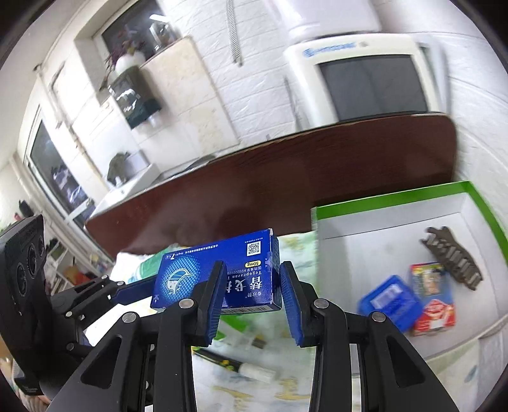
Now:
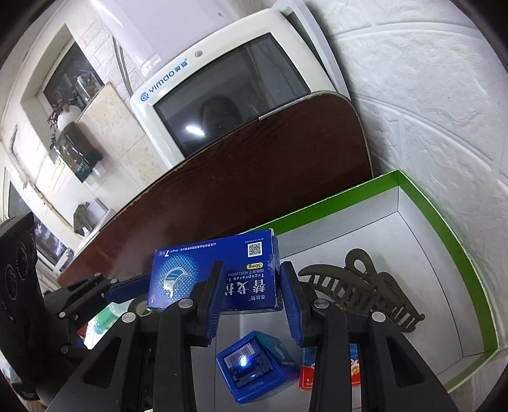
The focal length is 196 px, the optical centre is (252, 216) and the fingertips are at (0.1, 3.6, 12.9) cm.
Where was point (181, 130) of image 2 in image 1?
[339, 95]
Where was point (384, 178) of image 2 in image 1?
[453, 185]
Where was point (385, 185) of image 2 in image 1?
[453, 190]
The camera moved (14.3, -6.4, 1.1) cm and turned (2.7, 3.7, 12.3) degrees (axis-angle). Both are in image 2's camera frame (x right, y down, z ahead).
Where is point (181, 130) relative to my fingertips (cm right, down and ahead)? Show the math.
Same point in image 1: (339, 95)
Lens distortion: too large to triangulate
Depth: about 19.6 cm
Right of the camera: about -8.0 cm
Down from the camera: about -9.8 cm
Offset = (right, down, depth) - fingertips = (-8.0, -9.8, 19.6) - (0.1, 3.6, 12.9) = (-8.1, -13.4, 6.7) cm
Between the fingers? no
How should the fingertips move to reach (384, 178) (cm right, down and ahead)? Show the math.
Same point in image 1: (453, 185)
Lens distortion: too large to triangulate
Depth: about 16.8 cm
Right of the camera: about 13.7 cm
Down from the camera: about -4.0 cm
Offset = (right, down, depth) - fingertips = (13.7, -4.0, 16.8) - (0.1, 3.6, 12.9) = (13.6, -7.6, 3.9) cm
Between the fingers? no
